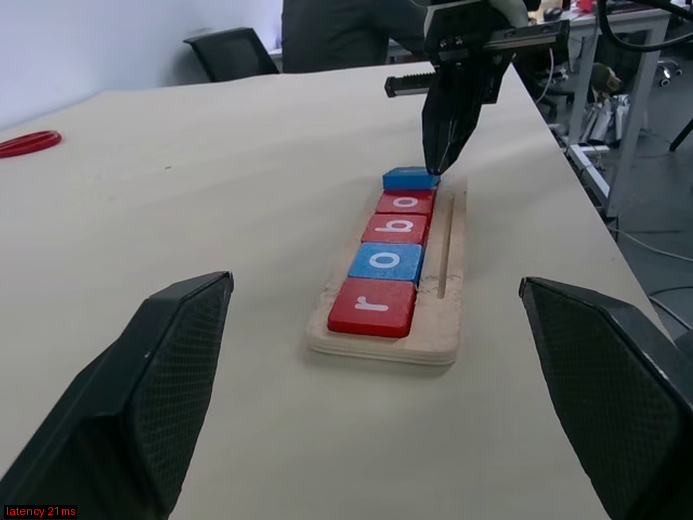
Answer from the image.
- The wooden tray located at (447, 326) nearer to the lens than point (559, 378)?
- no
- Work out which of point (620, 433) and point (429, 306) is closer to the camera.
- point (620, 433)
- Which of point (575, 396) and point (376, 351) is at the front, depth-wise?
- point (575, 396)
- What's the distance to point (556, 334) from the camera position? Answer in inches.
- 3.4 in
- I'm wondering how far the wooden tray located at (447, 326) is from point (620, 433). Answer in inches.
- 3.7 in
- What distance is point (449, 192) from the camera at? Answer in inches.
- 9.9 in
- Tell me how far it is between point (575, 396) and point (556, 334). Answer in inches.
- 0.5 in
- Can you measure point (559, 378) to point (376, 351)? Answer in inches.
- 3.2 in
